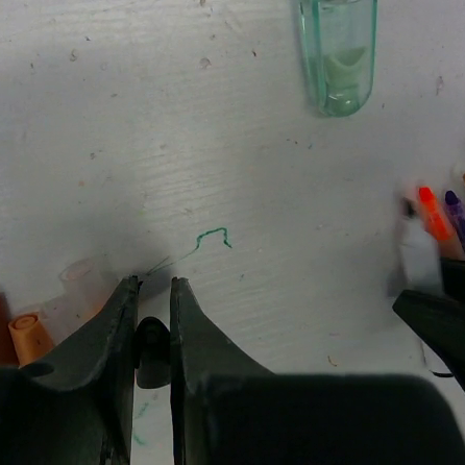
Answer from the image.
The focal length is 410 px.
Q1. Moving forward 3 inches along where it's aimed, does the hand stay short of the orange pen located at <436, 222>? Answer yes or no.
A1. No

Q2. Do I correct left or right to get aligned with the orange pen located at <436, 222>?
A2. Right

